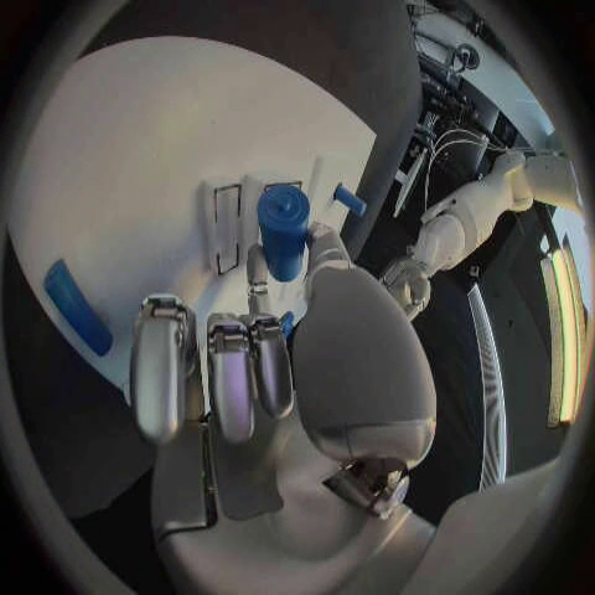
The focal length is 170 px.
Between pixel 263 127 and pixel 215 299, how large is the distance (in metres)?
0.115

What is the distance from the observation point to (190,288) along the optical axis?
110mm

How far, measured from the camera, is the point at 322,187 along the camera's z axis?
0.579 ft

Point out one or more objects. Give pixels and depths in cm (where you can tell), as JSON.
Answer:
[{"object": "small blue peg", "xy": [350, 198], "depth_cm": 19.2}, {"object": "long blue bar", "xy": [78, 308]}]

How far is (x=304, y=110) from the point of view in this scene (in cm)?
9.9

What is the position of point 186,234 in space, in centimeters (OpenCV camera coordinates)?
(-6.5, -3.0, 8.7)

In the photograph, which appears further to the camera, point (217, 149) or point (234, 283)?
point (234, 283)

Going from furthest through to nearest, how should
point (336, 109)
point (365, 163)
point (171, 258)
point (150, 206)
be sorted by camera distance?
point (365, 163)
point (336, 109)
point (171, 258)
point (150, 206)

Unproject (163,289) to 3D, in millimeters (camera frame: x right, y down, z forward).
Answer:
(-86, -3, 90)

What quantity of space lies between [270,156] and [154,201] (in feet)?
0.263

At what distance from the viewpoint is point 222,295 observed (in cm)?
14.5

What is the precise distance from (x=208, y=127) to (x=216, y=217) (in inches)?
1.81

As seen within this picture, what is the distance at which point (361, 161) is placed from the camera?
0.222m

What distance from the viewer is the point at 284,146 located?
107mm

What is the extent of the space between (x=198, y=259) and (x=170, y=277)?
0.87 inches

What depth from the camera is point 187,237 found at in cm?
8.9

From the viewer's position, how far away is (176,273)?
9.5cm

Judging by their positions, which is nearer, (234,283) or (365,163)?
(234,283)
